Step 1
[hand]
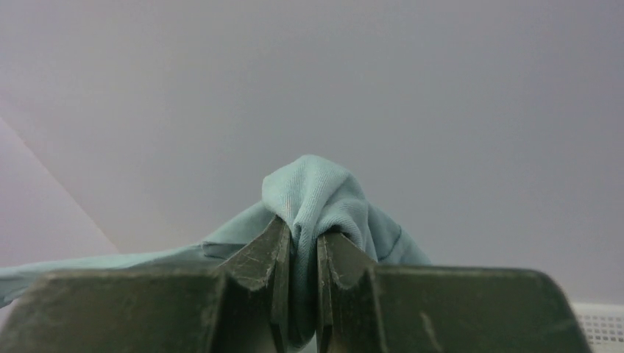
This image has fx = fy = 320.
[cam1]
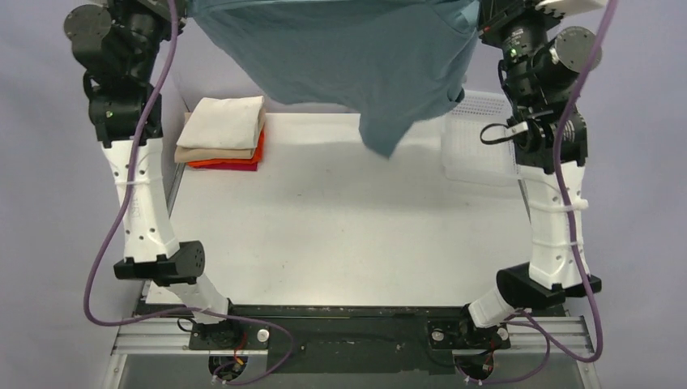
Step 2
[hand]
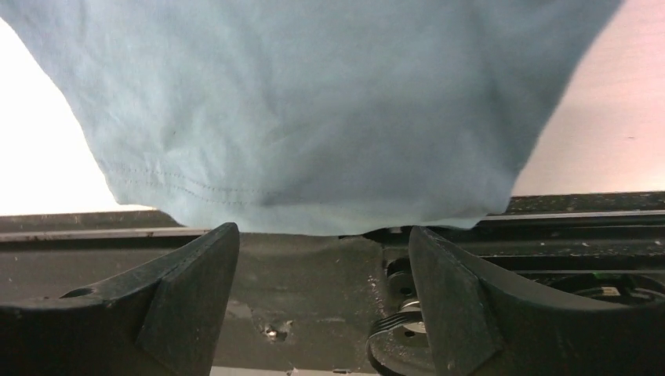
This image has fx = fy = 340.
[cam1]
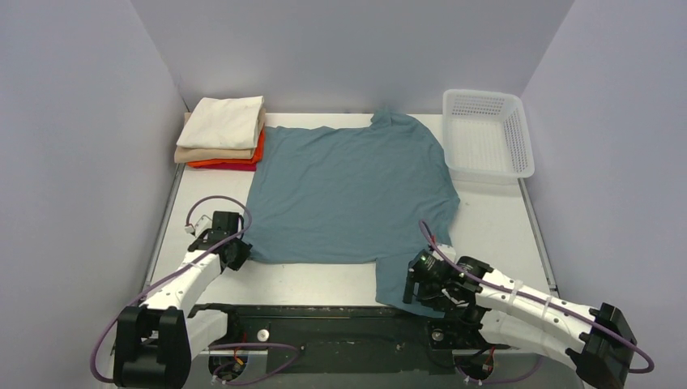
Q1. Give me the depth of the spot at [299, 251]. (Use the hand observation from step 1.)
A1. About 106 millimetres

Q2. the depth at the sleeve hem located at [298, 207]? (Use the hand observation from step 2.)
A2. About 160 millimetres

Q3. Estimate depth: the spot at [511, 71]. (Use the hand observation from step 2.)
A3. About 114 millimetres

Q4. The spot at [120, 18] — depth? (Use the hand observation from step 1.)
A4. About 480 millimetres

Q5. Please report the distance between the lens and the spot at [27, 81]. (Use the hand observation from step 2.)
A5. About 145 millimetres

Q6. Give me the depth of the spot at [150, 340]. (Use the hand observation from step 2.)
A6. About 74 millimetres

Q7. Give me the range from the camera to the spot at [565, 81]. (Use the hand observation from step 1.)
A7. About 410 millimetres

